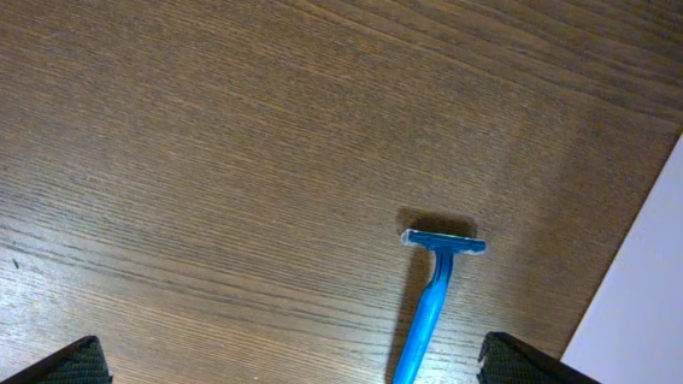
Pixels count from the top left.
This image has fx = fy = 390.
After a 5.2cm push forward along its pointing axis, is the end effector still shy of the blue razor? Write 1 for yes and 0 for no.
1
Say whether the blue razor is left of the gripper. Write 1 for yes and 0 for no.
0
